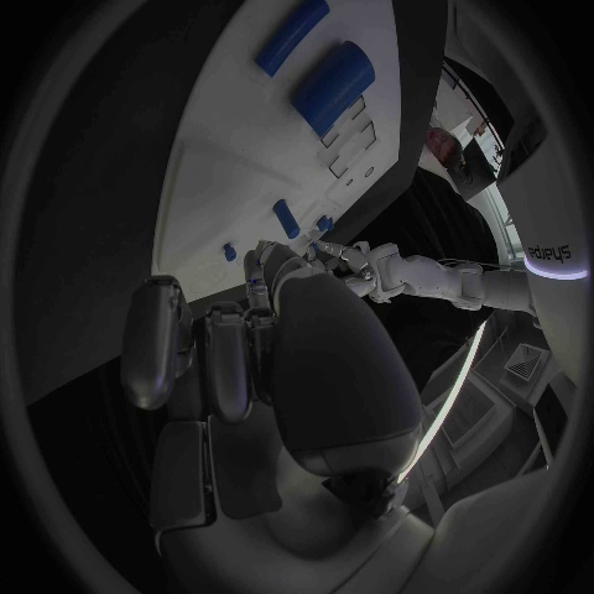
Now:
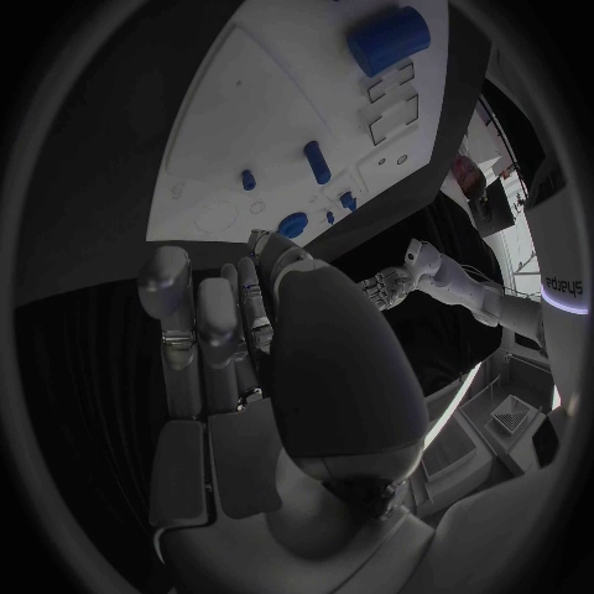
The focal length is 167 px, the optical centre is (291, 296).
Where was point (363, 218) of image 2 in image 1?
[343, 224]
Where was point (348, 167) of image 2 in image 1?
[318, 198]
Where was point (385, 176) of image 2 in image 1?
[356, 190]
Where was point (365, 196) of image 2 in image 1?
[340, 211]
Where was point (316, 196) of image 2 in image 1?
hidden
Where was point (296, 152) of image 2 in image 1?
[267, 214]
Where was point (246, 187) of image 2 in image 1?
[229, 259]
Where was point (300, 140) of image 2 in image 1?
[267, 204]
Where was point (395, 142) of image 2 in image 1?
[359, 163]
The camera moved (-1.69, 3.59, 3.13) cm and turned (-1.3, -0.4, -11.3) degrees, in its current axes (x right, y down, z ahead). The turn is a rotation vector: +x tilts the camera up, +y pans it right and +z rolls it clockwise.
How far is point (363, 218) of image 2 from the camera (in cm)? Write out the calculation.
Same point in image 1: (343, 224)
Lens distortion: too large to triangulate
Depth ≈ 44.2 cm
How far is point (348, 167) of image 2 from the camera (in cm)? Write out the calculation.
Same point in image 1: (318, 198)
Lens distortion: too large to triangulate
Depth ≈ 21.6 cm
